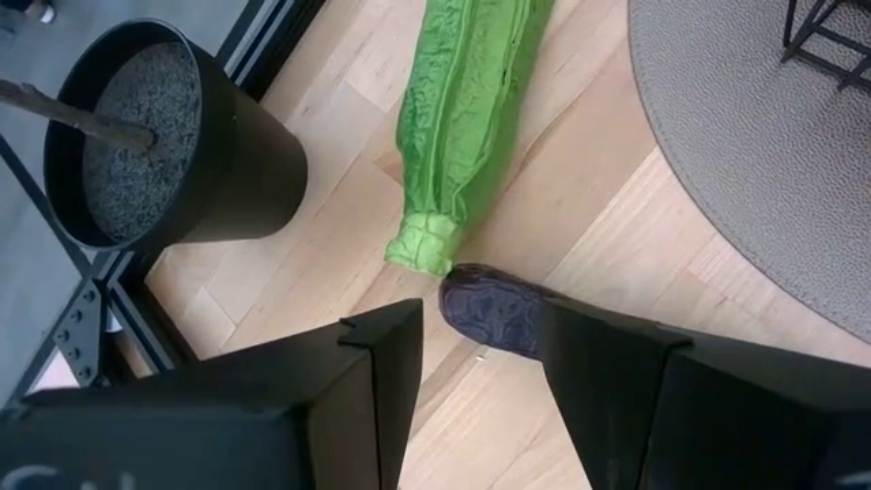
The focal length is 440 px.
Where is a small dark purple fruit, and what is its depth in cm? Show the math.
Pixel: (491, 313)
Opposite edges: (483, 345), (511, 274)
Size in pixels = sqrt((511 - 483)**2 + (345 - 274)**2) = 76 px
Real size ~ 3.7 cm
Depth = focal length * real size / size in pixels = 440 * 3.7 / 76 = 21.4 cm
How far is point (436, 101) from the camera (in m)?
0.210
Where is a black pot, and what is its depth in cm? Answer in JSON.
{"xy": [162, 150], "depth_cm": 20.6}
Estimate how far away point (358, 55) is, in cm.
30.6
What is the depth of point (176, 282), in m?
0.337
